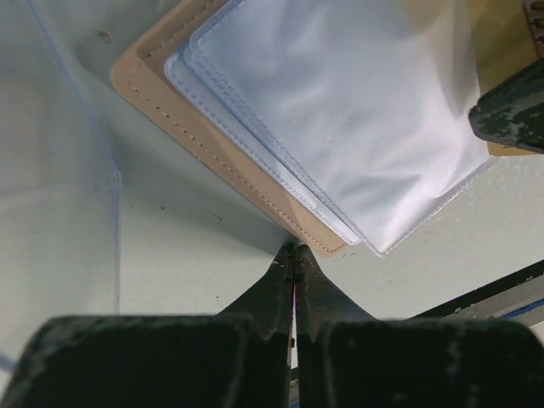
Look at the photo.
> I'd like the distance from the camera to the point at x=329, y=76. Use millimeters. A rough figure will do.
About 90 mm.
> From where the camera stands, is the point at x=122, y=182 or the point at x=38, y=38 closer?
The point at x=38, y=38.
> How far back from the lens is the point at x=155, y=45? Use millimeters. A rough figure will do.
About 81 mm.
